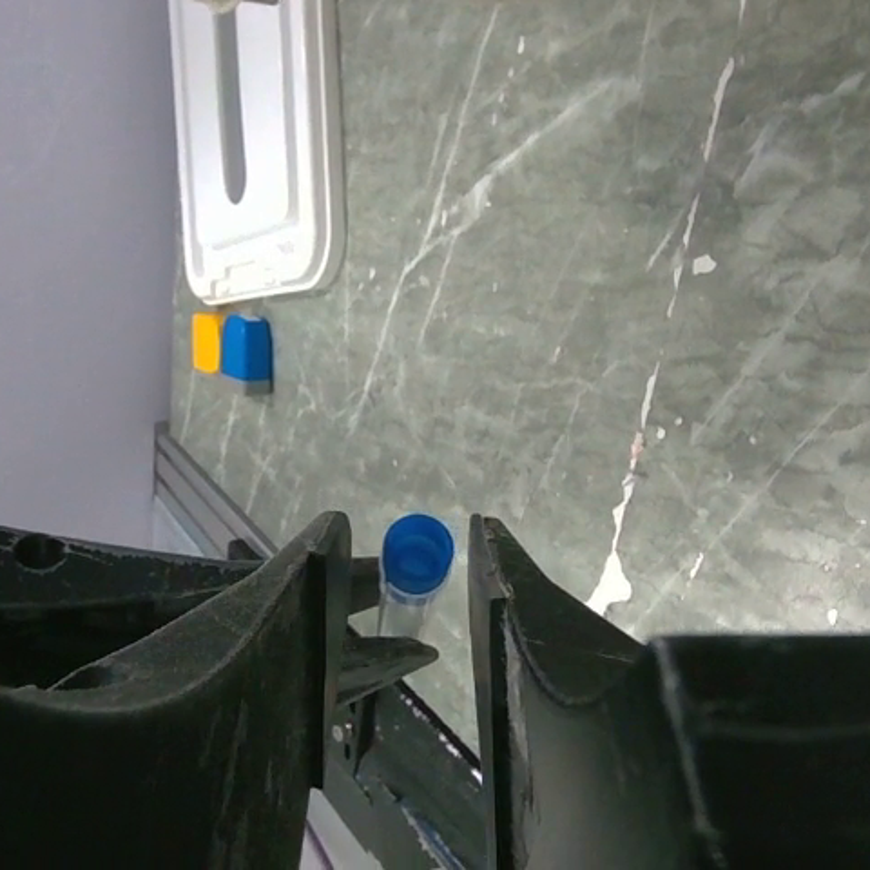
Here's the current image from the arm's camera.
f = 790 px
If the small orange block at (203, 321) and the blue cap at (417, 539) were towed in a line straight toward the camera, would the blue cap at (417, 539) be in front?

Yes.

Which direction, right or left, would the blue cap at (417, 539) need to go to end up on the other side of the white lid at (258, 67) as seen by the camera?

Left.

Suppose the white lid was accidentally set down in the blue cap at (417, 539)'s spot. To return it, should it go left or right in this view?

Left.

Stretching a string straight from the camera to each, which of the blue cap at (417, 539) or the white lid needs more string?

The white lid.

Suppose a robot drags the small orange block at (203, 321) a little to the left. Relative to the image, is that toward the centre or away from the centre?

Away from the centre.

